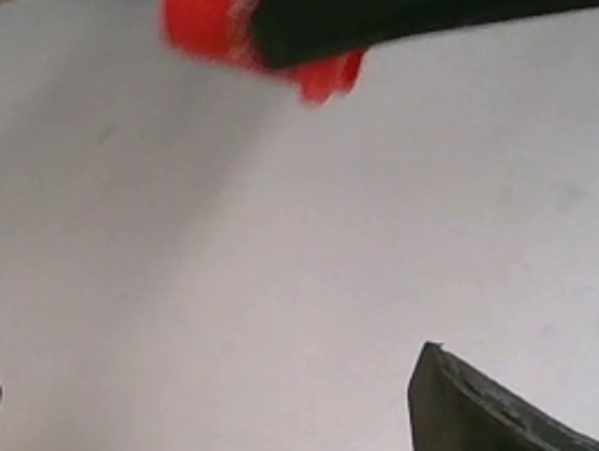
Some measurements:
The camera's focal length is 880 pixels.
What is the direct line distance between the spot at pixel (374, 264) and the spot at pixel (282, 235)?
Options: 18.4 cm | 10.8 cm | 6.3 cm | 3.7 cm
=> 3.7 cm
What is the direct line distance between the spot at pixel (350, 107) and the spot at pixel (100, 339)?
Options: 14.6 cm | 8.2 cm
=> 14.6 cm
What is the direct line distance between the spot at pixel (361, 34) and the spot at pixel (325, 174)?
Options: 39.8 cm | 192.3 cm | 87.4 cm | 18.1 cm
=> 18.1 cm
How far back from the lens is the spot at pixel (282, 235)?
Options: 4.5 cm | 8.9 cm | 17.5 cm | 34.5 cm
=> 34.5 cm
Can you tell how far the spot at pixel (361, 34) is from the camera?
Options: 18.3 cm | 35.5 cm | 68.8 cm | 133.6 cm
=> 18.3 cm
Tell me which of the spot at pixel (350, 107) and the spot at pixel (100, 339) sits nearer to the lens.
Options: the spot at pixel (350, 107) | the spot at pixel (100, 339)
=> the spot at pixel (100, 339)
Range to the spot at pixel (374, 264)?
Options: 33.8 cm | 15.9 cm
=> 33.8 cm
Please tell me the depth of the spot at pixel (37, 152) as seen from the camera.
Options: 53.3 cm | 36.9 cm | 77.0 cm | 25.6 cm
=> 36.9 cm
